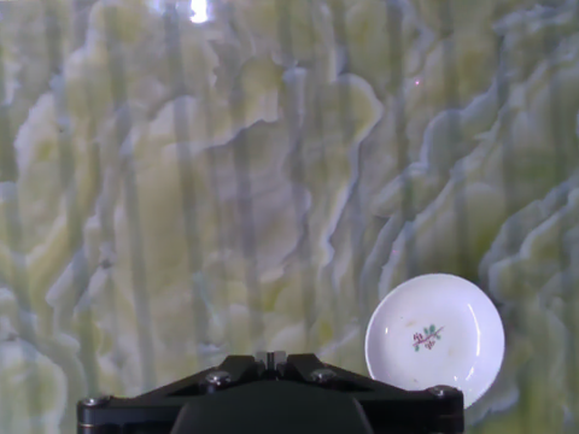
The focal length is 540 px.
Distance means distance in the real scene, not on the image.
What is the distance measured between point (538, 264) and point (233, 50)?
27.9 centimetres

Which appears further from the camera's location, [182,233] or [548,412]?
[548,412]

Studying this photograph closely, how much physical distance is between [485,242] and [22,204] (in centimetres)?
33.5

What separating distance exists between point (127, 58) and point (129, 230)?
120 millimetres

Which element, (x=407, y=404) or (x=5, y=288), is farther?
(x=5, y=288)

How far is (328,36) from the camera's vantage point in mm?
393

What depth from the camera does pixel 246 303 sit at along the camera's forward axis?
0.396 m

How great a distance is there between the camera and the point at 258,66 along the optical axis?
15.29 inches

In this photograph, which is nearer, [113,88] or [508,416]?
[113,88]

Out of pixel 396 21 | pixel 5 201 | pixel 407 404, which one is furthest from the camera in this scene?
pixel 396 21

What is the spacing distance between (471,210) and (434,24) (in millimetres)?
140

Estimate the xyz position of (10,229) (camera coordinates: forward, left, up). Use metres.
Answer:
(0.374, 0.192, -0.009)

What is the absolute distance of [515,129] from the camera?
0.412 meters

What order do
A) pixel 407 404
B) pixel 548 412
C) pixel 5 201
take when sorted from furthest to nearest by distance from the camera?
pixel 548 412, pixel 5 201, pixel 407 404

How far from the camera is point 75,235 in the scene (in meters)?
0.380

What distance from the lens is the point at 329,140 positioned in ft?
1.302

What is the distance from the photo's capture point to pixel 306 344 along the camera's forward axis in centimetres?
40.3

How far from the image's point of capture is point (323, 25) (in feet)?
1.287

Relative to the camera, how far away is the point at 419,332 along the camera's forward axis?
15.96 inches

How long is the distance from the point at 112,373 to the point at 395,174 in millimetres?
249

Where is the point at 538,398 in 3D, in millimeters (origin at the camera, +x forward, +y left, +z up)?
(425, -192, -140)

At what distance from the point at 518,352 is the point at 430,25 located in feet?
0.836

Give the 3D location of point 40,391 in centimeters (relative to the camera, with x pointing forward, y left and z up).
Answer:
(38.3, 17.5, -12.2)
